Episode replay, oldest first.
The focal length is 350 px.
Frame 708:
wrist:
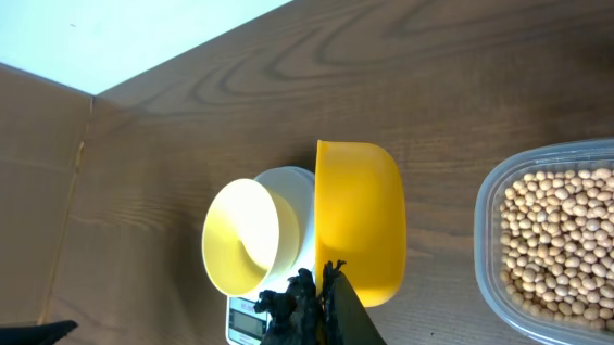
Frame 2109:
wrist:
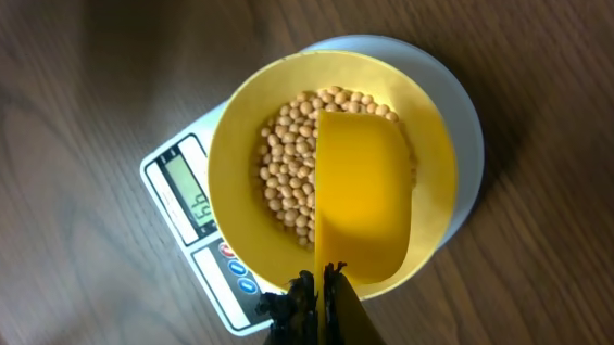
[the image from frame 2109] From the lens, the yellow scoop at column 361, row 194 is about 11.1 cm away.
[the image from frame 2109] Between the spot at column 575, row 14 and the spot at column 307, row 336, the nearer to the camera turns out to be the spot at column 307, row 336.
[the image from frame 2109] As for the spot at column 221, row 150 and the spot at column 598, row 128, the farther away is the spot at column 598, row 128.
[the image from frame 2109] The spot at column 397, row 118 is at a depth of 18.9 cm.
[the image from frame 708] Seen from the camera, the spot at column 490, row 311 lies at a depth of 27.7 cm.
